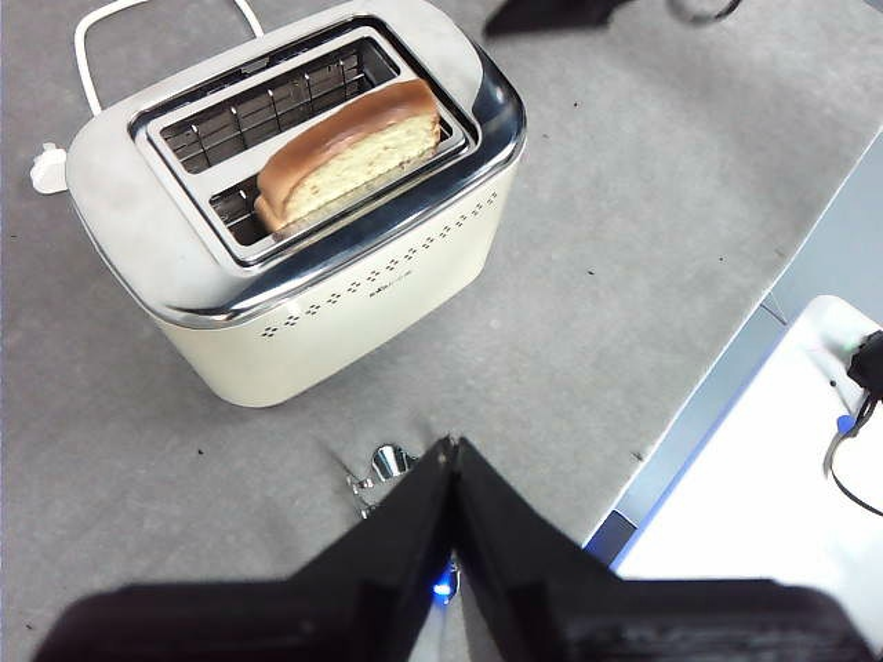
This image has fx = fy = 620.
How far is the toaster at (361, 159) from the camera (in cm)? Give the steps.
Actual span ≈ 24.6 cm
Opposite edges: (129, 292), (504, 78)
Span in the image = sqrt((504 - 129)^2 + (292 - 78)^2) = 432 px
Depth = focal length * actual span / span in the image = 620 * 24.6 / 432 = 35.3 cm
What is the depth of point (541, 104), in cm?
61.3
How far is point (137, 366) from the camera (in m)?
0.48
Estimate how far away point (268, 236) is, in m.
0.33
